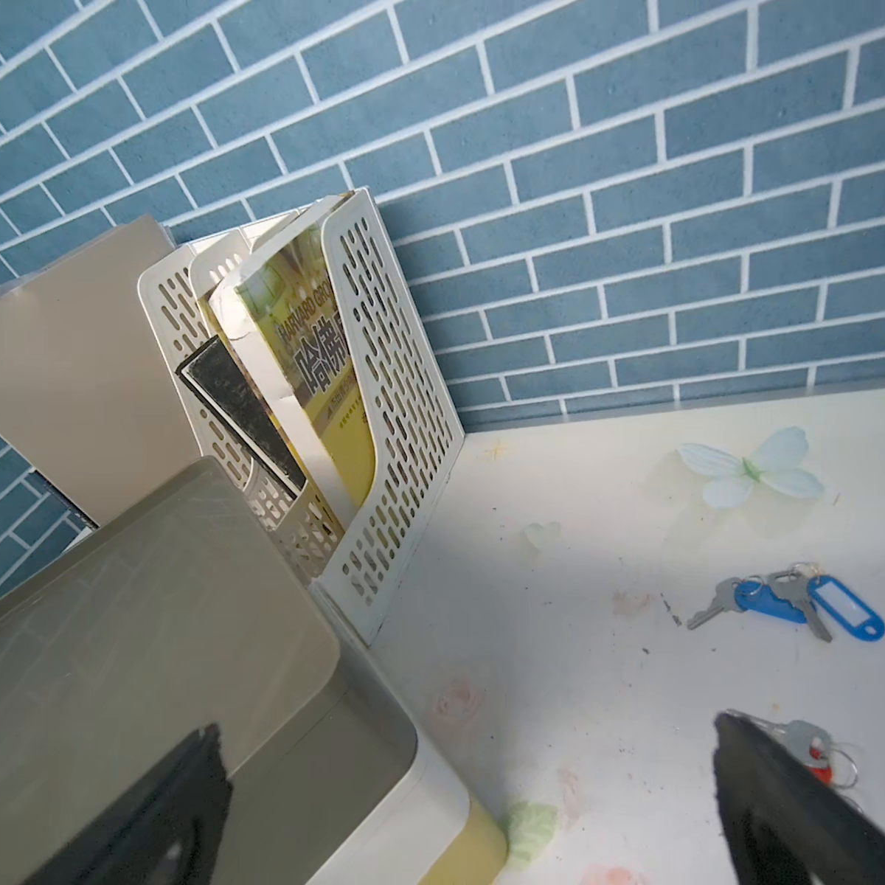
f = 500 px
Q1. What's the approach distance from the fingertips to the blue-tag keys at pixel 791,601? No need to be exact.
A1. About 8 in.

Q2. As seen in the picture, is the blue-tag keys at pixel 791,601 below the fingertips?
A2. No.

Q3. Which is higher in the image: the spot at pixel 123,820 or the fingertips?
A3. The fingertips.

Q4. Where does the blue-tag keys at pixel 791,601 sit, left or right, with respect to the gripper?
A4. right

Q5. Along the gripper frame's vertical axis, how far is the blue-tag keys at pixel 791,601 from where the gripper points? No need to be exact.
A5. 6 in down.

